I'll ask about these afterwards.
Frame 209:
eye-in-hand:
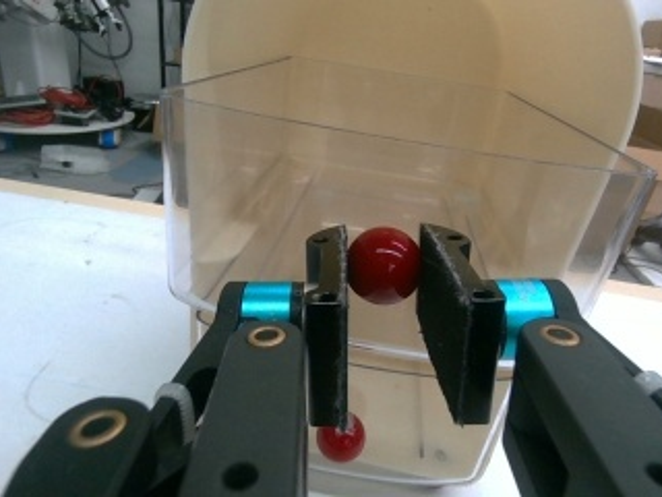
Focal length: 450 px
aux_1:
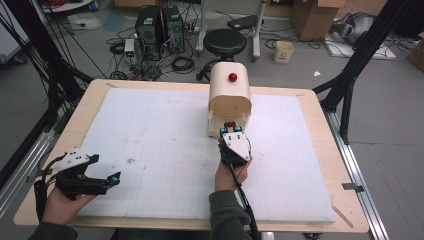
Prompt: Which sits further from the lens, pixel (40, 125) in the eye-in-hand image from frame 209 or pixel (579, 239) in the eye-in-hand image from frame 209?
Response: The more distant is pixel (40, 125) in the eye-in-hand image from frame 209.

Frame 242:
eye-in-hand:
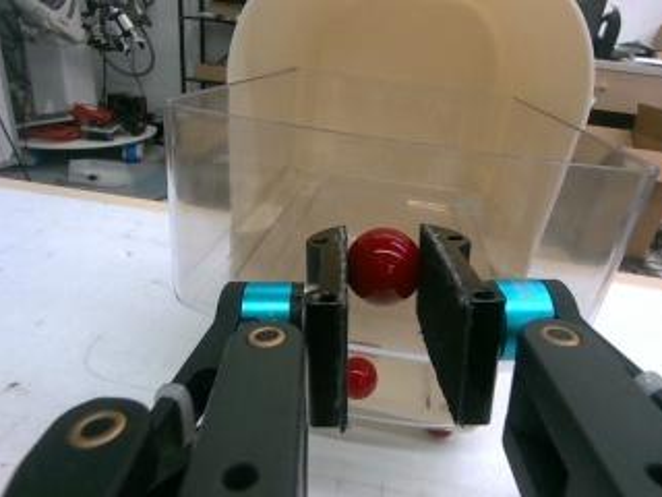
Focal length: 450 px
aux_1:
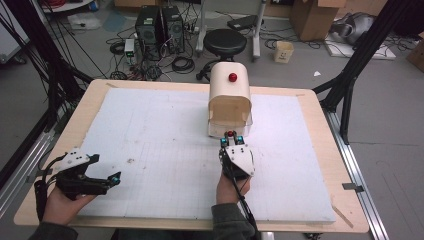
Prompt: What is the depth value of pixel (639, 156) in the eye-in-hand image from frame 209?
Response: 1663 mm from the camera.

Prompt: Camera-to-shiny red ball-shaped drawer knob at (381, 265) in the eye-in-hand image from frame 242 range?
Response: 102 mm or so.

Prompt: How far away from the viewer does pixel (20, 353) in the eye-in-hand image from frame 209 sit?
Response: 244 mm, roughly.

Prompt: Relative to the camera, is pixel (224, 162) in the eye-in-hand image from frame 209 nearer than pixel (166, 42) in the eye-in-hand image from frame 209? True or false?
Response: True

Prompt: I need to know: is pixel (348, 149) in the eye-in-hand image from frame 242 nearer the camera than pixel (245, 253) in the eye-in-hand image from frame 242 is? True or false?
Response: True

